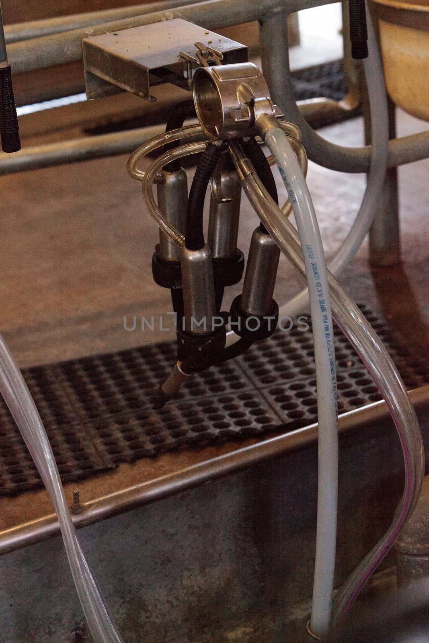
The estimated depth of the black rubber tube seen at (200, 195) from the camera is 159.7 centimeters.
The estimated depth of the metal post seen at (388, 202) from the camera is 271.4 centimeters.
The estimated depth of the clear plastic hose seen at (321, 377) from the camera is 154.4 centimeters.
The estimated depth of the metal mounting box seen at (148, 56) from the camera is 161.1 centimeters.
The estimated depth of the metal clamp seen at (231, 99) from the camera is 149.2 centimeters.
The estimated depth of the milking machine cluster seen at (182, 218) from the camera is 174.9 centimeters.
